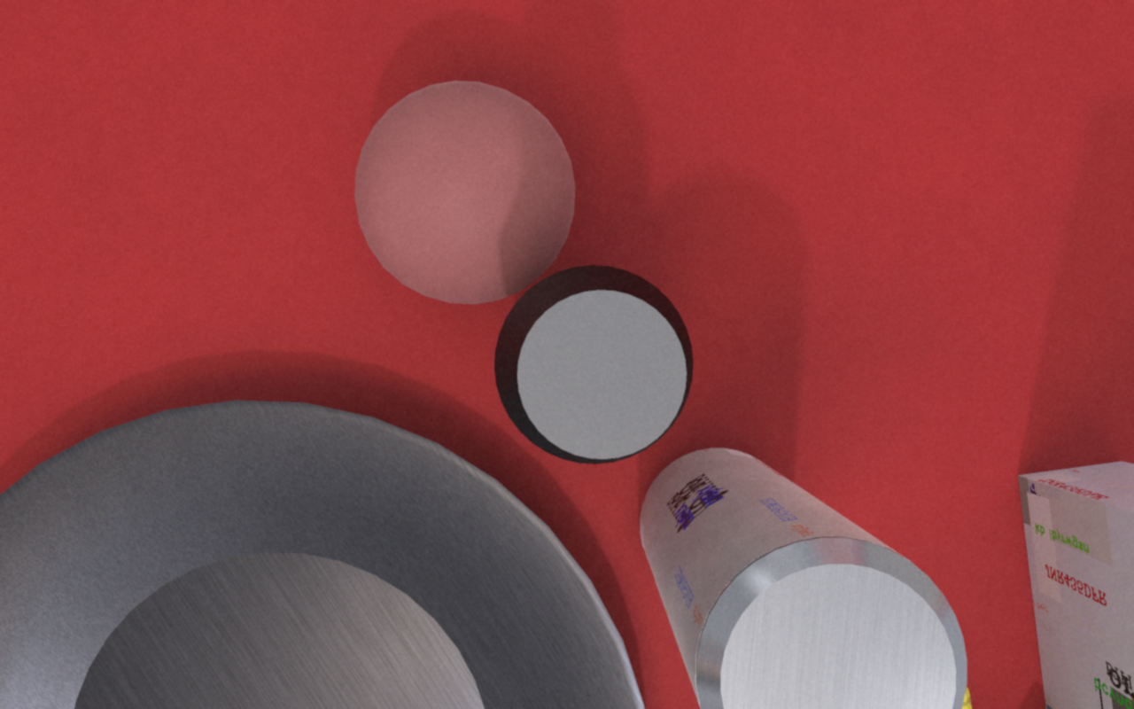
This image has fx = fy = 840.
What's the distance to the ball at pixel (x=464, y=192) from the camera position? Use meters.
Roughly 0.225m
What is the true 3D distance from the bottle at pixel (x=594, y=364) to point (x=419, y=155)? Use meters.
Roughly 0.104m
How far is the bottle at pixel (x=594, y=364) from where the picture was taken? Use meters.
Roughly 0.149m
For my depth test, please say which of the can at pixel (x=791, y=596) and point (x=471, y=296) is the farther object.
Point (x=471, y=296)
